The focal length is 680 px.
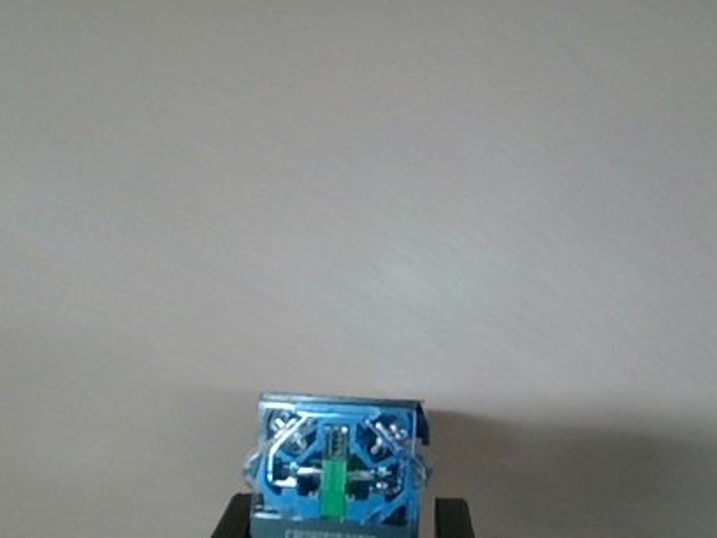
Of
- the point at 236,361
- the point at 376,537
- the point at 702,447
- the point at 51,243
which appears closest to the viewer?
the point at 376,537

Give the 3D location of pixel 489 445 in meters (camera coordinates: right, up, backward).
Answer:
(0.036, -0.049, -0.187)

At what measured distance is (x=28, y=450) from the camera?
0.22 meters

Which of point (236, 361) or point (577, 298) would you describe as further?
point (236, 361)

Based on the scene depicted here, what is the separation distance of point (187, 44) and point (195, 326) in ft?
0.30

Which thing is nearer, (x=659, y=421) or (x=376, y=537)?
(x=376, y=537)

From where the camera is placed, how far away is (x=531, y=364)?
18.7 cm

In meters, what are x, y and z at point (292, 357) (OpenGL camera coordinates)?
(-0.019, -0.026, -0.204)

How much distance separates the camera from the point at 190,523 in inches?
8.08

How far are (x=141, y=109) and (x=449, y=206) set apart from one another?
10.7 centimetres

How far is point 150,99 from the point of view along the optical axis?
0.743 ft

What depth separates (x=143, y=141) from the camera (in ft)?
0.74

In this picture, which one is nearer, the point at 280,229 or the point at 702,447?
the point at 702,447

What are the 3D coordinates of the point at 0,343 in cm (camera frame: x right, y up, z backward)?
(-11.8, -2.5, -22.9)

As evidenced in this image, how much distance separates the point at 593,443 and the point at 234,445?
104 millimetres

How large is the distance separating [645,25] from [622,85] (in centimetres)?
1.9

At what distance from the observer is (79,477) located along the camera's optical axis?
0.22m

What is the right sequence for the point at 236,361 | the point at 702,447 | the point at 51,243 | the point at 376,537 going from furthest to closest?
the point at 51,243
the point at 236,361
the point at 702,447
the point at 376,537

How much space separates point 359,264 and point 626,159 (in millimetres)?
82

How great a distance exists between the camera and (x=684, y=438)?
0.574ft

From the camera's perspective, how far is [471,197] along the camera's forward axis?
0.646 ft

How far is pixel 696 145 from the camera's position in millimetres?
184

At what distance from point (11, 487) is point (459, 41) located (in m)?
0.20
